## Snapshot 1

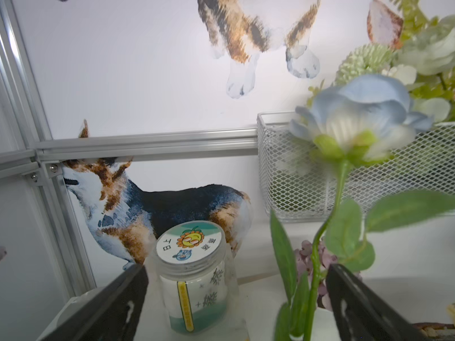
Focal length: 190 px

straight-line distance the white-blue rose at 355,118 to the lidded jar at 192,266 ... 7.4 inches
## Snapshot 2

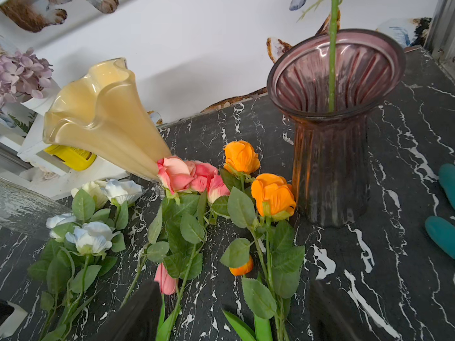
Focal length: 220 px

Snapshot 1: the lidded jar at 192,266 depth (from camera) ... 7.7 inches
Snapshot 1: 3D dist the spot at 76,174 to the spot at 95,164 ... 1.7 inches
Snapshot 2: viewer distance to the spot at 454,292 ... 8.8 inches
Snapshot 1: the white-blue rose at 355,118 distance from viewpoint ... 4.9 inches
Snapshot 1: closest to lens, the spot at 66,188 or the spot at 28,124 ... the spot at 28,124
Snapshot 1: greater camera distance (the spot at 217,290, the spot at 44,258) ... the spot at 44,258
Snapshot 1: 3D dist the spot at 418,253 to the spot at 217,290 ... 16.8 inches
